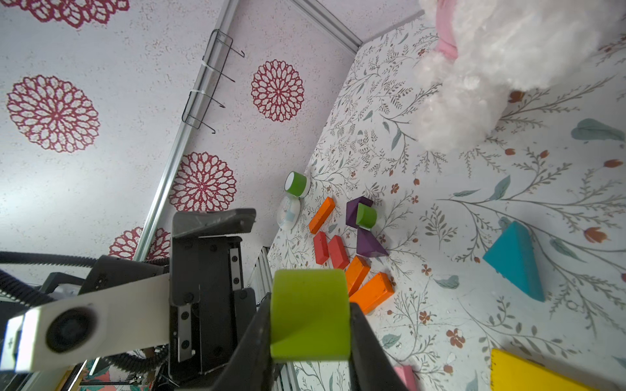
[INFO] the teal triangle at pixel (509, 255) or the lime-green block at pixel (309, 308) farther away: teal triangle
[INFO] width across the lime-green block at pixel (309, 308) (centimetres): 3.0
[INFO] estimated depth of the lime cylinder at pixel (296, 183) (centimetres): 62.6
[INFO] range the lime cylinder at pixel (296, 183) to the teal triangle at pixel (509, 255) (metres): 0.492
